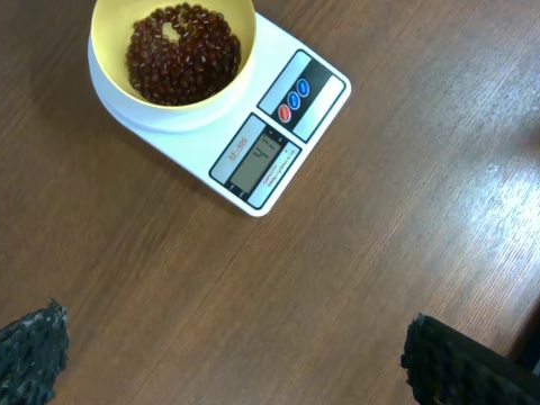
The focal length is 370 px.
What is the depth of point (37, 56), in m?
0.35
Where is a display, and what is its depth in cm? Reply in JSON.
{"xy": [266, 150], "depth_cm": 32.0}
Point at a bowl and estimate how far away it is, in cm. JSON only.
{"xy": [243, 20], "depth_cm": 27.7}
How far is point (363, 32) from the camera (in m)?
0.35
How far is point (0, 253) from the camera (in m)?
0.33
